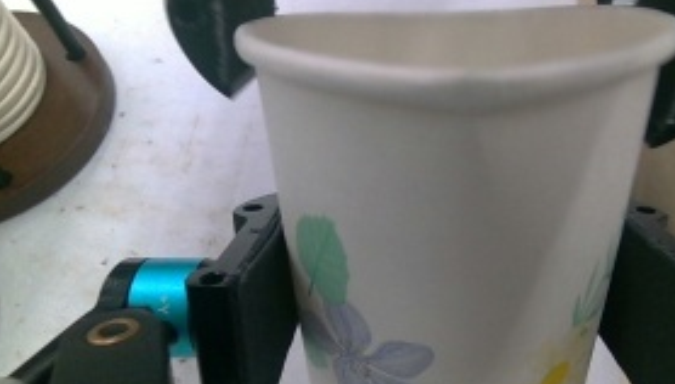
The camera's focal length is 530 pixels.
sensor-to-paper cup at [452, 263] distance (metres) = 0.06
the surface at [35, 59] ↔ the paper cup at [452, 263] distance (metres) = 0.22
the surface at [647, 280] depth (from camera) (metres) = 0.08
distant one of the surface at [622, 173], the surface at [23, 100] = surface at [23, 100]
camera depth of the surface at [268, 54] (metres) = 0.07
measured depth of the surface at [35, 59] (metres) = 0.23
distance between the surface at [647, 382] and the surface at [622, 173] (metres) = 0.04
the surface at [647, 382] distance from lens (metres) = 0.08
